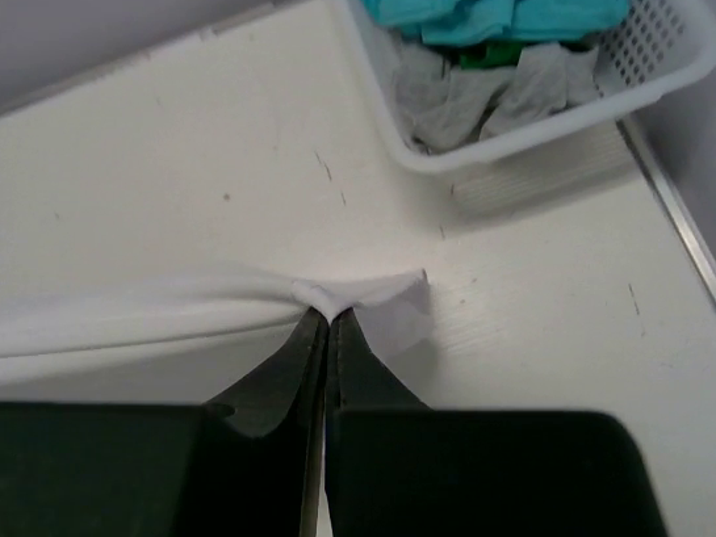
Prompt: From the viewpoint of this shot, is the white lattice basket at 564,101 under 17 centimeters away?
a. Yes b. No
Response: b

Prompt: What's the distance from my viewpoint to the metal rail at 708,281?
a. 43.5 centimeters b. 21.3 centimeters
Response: a

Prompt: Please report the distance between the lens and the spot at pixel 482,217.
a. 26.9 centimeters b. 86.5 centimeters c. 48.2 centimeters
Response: c

